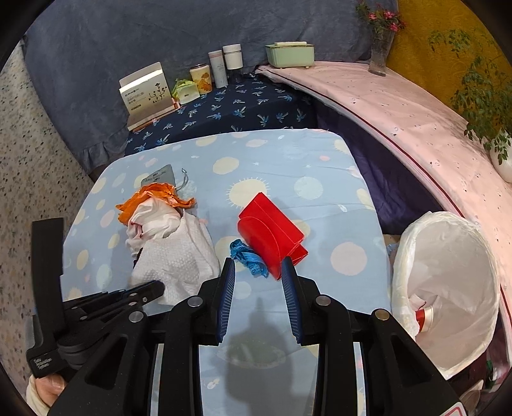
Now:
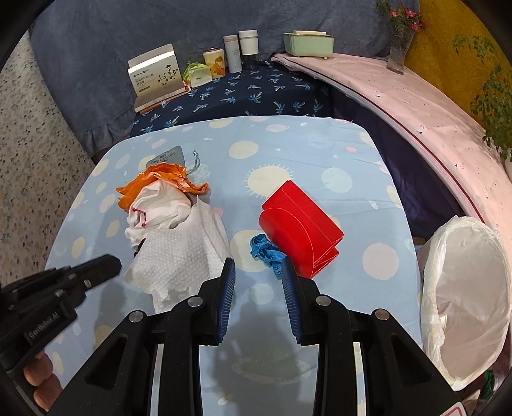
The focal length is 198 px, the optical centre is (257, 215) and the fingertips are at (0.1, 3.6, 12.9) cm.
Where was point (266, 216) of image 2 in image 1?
[242, 224]
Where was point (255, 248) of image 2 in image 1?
[233, 251]
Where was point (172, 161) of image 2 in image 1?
[163, 179]
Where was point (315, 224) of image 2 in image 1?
[281, 229]
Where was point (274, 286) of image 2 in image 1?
[251, 283]
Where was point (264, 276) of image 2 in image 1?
[243, 275]
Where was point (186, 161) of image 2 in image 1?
[176, 178]
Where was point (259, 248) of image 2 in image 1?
[235, 251]
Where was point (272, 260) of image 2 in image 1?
[247, 260]
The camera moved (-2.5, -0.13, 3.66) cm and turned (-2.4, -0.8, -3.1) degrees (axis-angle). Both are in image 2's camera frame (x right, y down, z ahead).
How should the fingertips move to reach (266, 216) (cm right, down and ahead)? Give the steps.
In image 1: (242, 224)
Lens distortion: small
Without the rotation = (242, 224) rotated by (2.4, 0.8, 3.1) degrees = (245, 215)
Parallax in x = 245 - 266 = -21 px
Pixels from centre = 245 - 257 = -12 px
Depth = (focal length × move right - pixels from centre × move ahead) / parallax = (198 × (-2.5) - (-12) × 3.66) / (-21) = (-495 - (-43.92)) / (-21) = -451.08 / (-21) = 21.5 cm
Right of the camera = (x - centre x) × depth / focal length = (266 - 257) × 21.5 / 198 = 1.0 cm
Down from the camera = (y - centre y) × depth / focal length = (216 - 215) × 21.5 / 198 = 0.1 cm
Offset = (right, down, depth) - fingertips = (1.0, 0.1, 21.5) - (0.1, 3.6, 12.9) = (0.9, -3.5, 8.6) cm
Is that point where the fingertips would close? no
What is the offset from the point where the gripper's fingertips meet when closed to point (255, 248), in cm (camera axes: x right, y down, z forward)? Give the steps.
In image 1: (233, 251)
Lens distortion: small
Without the rotation = (233, 251) rotated by (2.4, 0.8, 3.1) degrees = (234, 241)
Parallax in x = 234 - 255 = -21 px
Pixels from centre = 234 - 257 = -23 px
Depth = (focal length × move right - pixels from centre × move ahead) / parallax = (198 × (-2.5) - (-23) × 3.66) / (-21) = (-495 - (-84.18)) / (-21) = -410.82 / (-21) = 19.6 cm
Right of the camera = (x - centre x) × depth / focal length = (255 - 257) × 19.6 / 198 = -0.2 cm
Down from the camera = (y - centre y) × depth / focal length = (248 - 215) × 19.6 / 198 = 3.3 cm
Offset = (right, down, depth) - fingertips = (-0.2, 3.3, 19.6) - (0.1, 3.6, 12.9) = (-0.3, -0.3, 6.7) cm
Is that point where the fingertips would close? no
